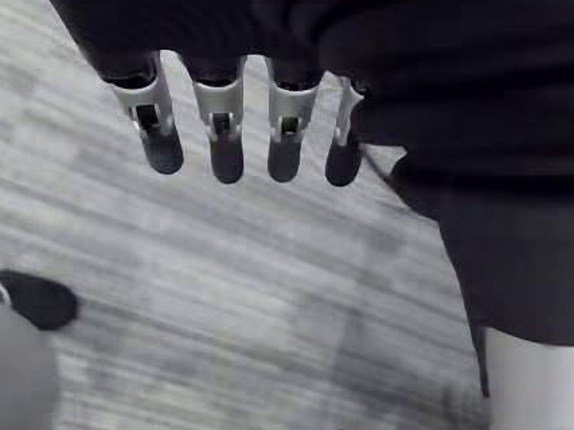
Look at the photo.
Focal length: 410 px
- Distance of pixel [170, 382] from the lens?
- ~52cm
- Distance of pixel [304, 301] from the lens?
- ~63cm
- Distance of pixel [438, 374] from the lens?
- ~70cm
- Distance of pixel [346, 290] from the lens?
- ~66cm
